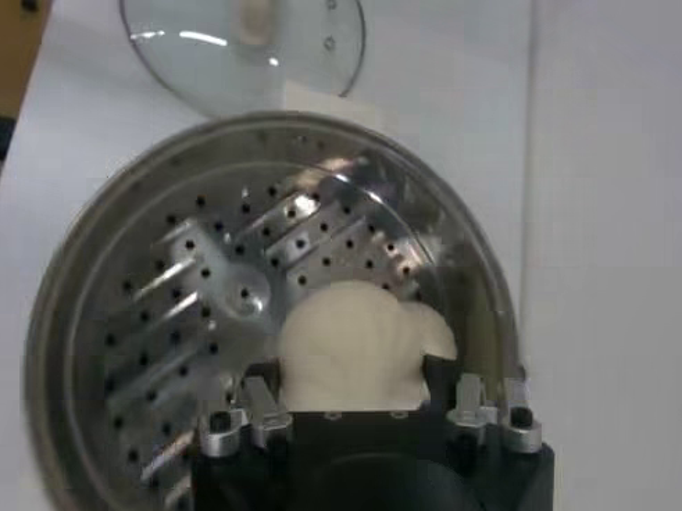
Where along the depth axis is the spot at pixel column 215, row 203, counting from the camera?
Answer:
approximately 0.336 metres
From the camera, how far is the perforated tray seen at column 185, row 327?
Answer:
approximately 0.314 metres
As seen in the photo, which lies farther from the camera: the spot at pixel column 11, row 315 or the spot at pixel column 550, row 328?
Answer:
the spot at pixel column 550, row 328
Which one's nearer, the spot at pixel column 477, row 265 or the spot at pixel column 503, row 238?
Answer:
the spot at pixel column 477, row 265
